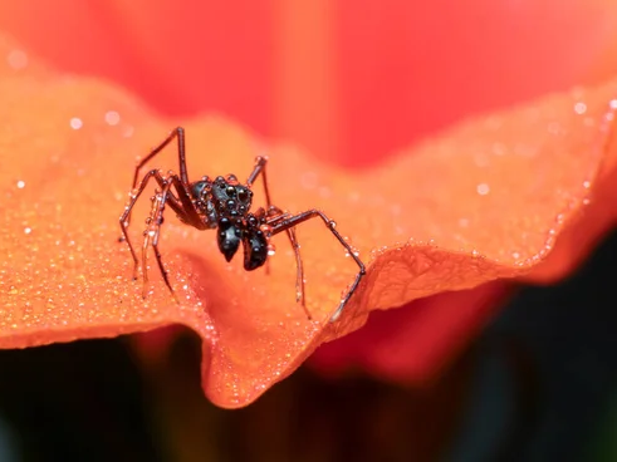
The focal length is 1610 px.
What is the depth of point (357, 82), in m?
0.10
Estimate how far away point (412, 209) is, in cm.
7.9
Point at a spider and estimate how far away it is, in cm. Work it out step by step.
Location: (223, 217)
Endpoints: (132, 185), (363, 268)
Apparent size = √((363 - 132)² + (268 - 185)²) = 245 px
True size ≈ 1.2 cm
Distance from the camera = focal length · true size / apparent size = 1610 · 1.2 / 245 = 7.9 cm
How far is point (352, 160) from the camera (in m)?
0.10
